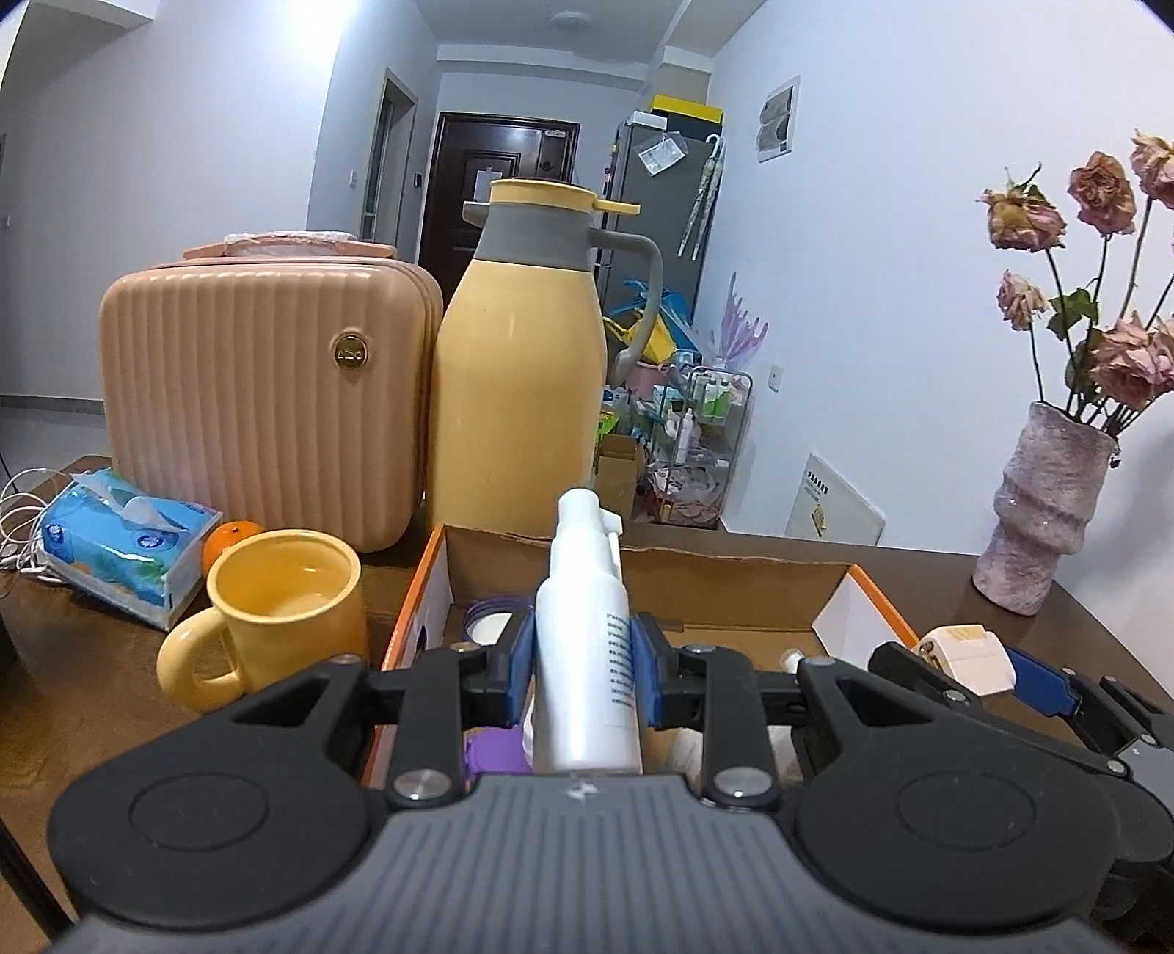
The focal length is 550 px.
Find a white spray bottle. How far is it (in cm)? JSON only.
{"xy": [585, 713], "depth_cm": 11.7}
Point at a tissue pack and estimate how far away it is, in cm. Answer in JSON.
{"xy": [128, 548], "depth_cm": 28.0}
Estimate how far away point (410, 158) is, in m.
3.418
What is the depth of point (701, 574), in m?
0.402
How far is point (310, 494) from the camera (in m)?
0.394
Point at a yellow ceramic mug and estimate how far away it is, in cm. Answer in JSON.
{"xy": [287, 597], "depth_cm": 32.0}
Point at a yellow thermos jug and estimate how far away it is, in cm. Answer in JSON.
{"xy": [519, 365], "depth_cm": 37.8}
